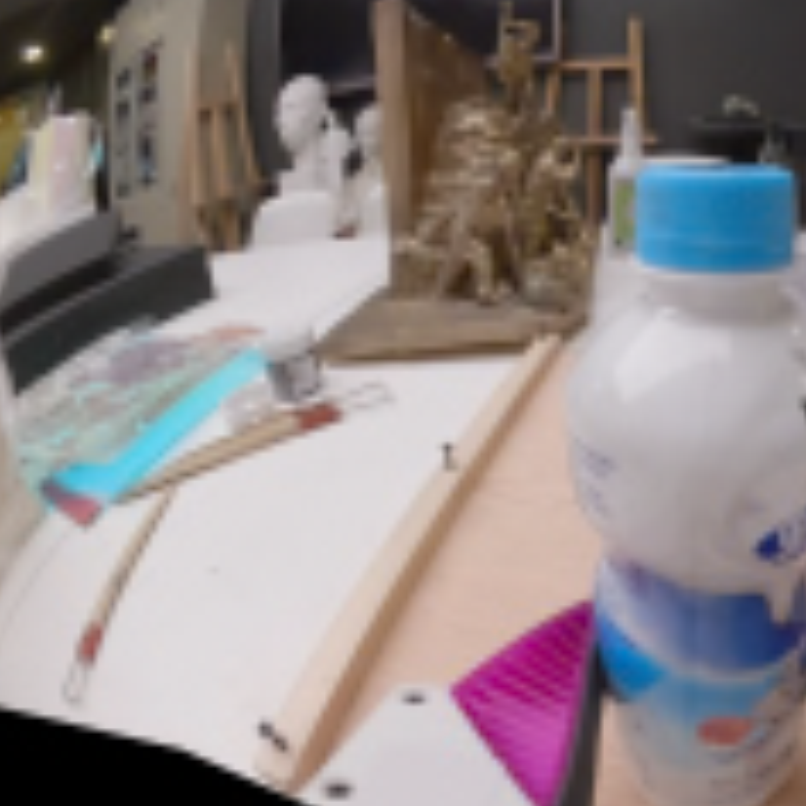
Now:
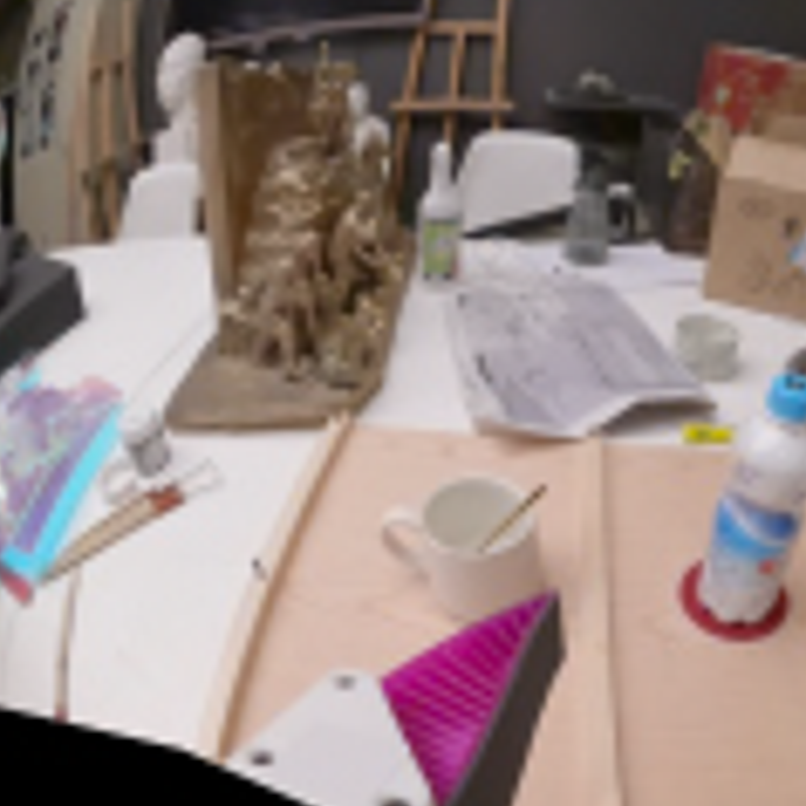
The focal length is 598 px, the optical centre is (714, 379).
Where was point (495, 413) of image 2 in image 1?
hidden
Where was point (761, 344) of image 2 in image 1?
out of view
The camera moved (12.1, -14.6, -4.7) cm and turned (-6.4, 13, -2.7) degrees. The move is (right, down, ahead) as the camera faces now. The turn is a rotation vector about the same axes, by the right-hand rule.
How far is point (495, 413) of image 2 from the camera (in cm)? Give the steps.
In image 1: hidden, so can't triangulate
Depth by eye: about 58.6 cm
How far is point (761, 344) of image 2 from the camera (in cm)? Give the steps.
In image 1: out of view, so can't triangulate
Depth by eye: about 88.8 cm
